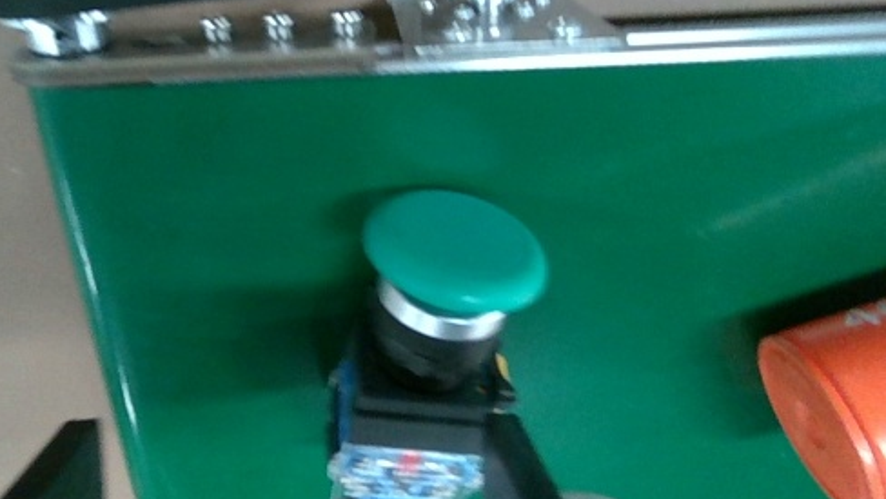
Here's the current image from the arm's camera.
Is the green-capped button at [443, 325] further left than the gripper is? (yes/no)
No.
